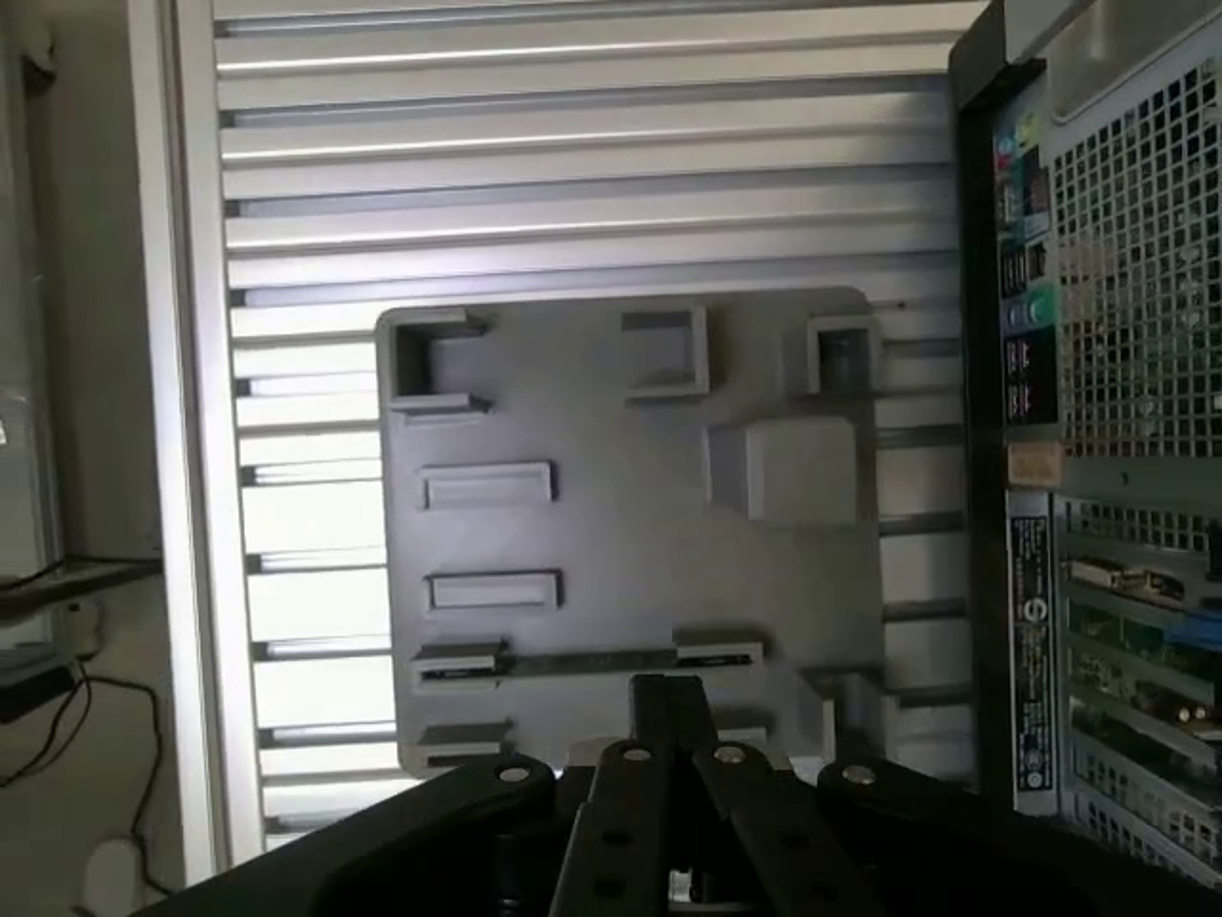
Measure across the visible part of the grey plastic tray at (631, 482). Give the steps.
Actual span ~ 21.5 cm
Edges: (388, 542), (875, 521)
Apparent span = sqrt((875 - 388)**2 + (542 - 521)**2) = 487 px
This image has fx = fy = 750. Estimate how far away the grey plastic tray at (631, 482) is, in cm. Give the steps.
Distance from the camera = focal length * actual span / apparent span = 750 * 21.5 / 487 = 33.1 cm
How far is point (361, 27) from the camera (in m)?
0.34
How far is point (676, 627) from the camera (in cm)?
33.0
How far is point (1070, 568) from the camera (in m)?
0.30
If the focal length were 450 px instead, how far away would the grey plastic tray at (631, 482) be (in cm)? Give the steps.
Distance from the camera = focal length * actual span / apparent span = 450 * 21.5 / 487 = 19.9 cm
